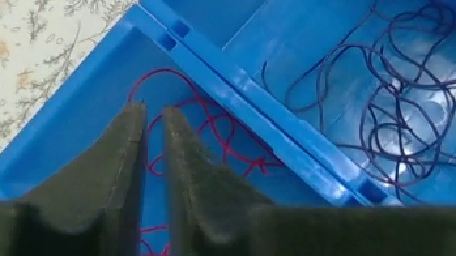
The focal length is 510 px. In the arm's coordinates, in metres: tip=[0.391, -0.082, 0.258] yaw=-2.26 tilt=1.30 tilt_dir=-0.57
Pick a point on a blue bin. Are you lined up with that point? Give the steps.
Blue bin: at (137, 47)
Where the gripper would land if lowered straight down: (288, 204)
Offset right in the picture ≈ -0.070 m
Offset up in the picture ≈ 0.088 m
Picture right, in the arm's axes = (cos(yaw), sin(yaw)) = (cos(-2.26), sin(-2.26)) = (-0.636, -0.772)
Picture up, in the arm's axes = (-sin(yaw), cos(yaw)) = (0.772, -0.636)
Move = offset right × picture right + offset up × picture up = -0.070 × (-0.636, -0.772) + 0.088 × (0.772, -0.636) = (0.112, -0.002) m
Target = tip + move = (0.391, -0.082) + (0.112, -0.002) = (0.503, -0.084) m
Length of the move = √(0.112² + (-0.002)²) = 0.112 m
Lined up (within 0.02 m)? 0.112 ≥ 0.02, so no
